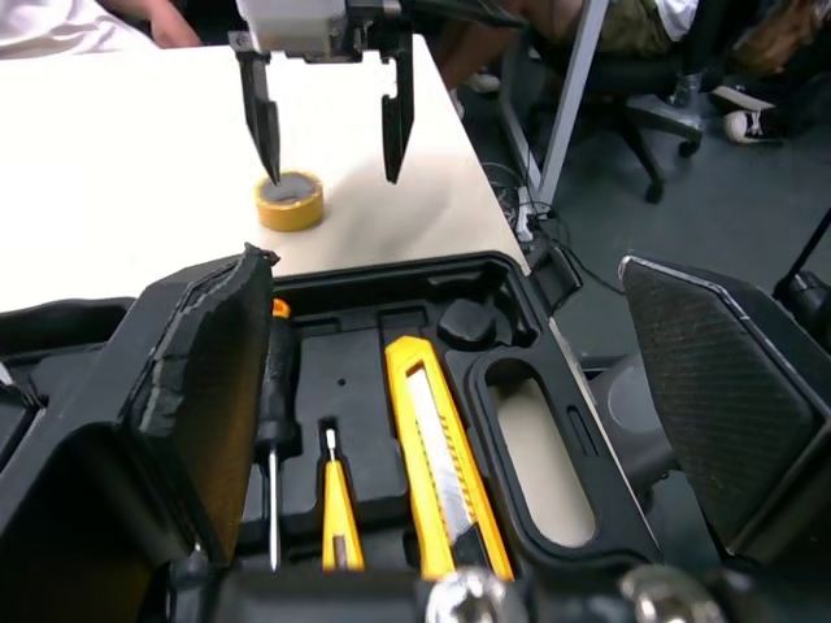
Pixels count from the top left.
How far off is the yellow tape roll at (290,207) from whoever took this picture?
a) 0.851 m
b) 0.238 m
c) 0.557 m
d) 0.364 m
d
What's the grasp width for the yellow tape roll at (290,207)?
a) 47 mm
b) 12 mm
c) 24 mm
a
